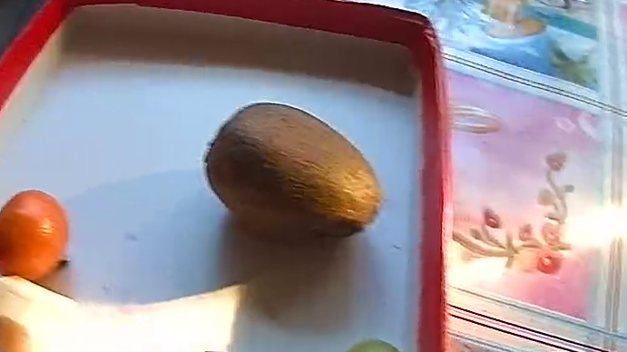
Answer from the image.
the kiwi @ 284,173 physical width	59 mm.
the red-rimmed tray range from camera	228 mm.
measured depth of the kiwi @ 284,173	178 mm.
